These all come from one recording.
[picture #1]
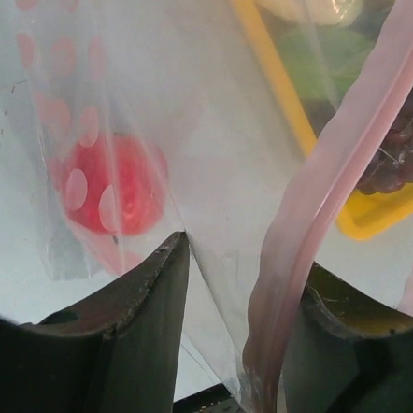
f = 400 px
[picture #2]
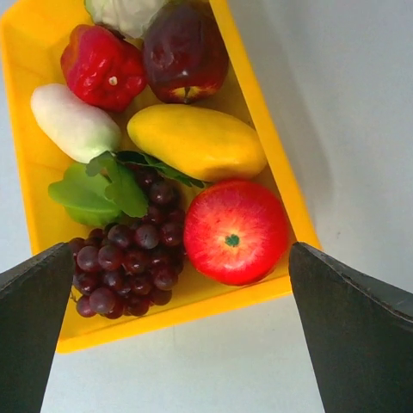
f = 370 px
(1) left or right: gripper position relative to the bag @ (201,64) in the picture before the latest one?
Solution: right
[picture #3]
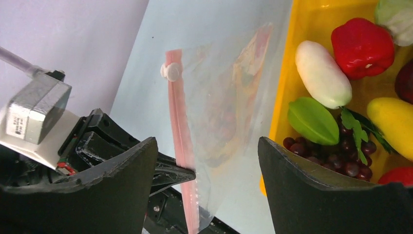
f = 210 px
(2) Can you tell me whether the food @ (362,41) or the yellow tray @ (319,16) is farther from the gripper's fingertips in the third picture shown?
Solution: the yellow tray
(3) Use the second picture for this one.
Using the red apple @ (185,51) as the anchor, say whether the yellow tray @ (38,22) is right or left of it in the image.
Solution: left
